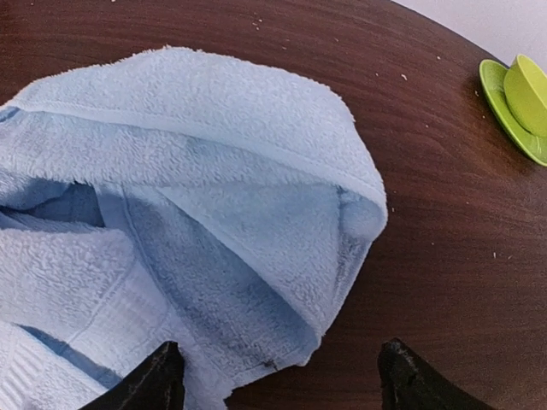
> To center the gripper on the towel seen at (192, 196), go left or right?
left
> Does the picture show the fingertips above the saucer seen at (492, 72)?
no
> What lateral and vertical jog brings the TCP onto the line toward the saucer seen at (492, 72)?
right: 26.4 centimetres; up: 13.0 centimetres
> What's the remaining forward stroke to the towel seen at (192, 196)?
roughly 5.1 centimetres
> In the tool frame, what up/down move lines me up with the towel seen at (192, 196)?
up: 4.1 centimetres
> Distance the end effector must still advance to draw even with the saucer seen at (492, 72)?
roughly 24.6 centimetres
